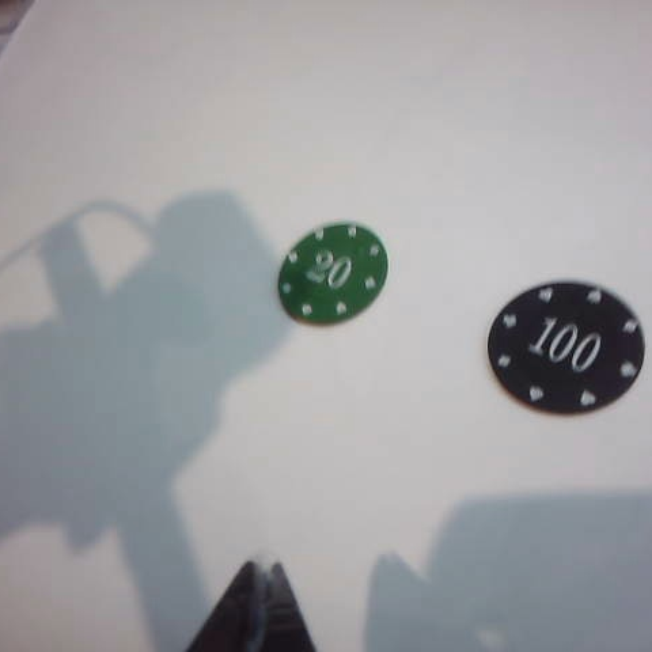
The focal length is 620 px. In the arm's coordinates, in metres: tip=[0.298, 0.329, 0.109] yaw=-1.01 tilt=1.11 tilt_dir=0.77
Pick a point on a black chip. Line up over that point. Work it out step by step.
Black chip: at (564, 347)
Spot straight below the gripper: (395, 608)
Offset right in the image ~ 0.049 m
Offset up in the image ~ 0.063 m
Image right, in the arm's axes = (cos(yaw), sin(yaw)) = (cos(-1.01), sin(-1.01)) = (0.532, -0.847)
Image up, in the arm's axes = (-sin(yaw), cos(yaw)) = (0.847, 0.532)
Move = offset right * image right + offset up * image up = 0.049 * (0.532, -0.847) + 0.063 * (0.847, 0.532) = (0.079, -0.008) m
Goal = tip + move = (0.298, 0.329) + (0.079, -0.008) = (0.377, 0.321) m
Distance to move = sqrt(0.079**2 + (-0.008)**2) = 0.079 m
Already lined up (within 0.02 m)? 0.079 >= 0.02, so no
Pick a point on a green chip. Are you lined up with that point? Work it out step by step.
Green chip: at (333, 272)
Spot straight below the gripper: (395, 608)
Offset right in the image ~ -0.017 m
Offset up in the image ~ 0.101 m
Image right, in the arm's axes = (cos(yaw), sin(yaw)) = (cos(-1.01), sin(-1.01)) = (0.532, -0.847)
Image up, in the arm's axes = (-sin(yaw), cos(yaw)) = (0.847, 0.532)
Move = offset right * image right + offset up * image up = -0.017 * (0.532, -0.847) + 0.101 * (0.847, 0.532) = (0.077, 0.068) m
Goal = tip + move = (0.298, 0.329) + (0.077, 0.068) = (0.375, 0.397) m
Distance to move = sqrt(0.077**2 + 0.068**2) = 0.103 m
Lined up (within 0.02 m)? 0.103 >= 0.02, so no
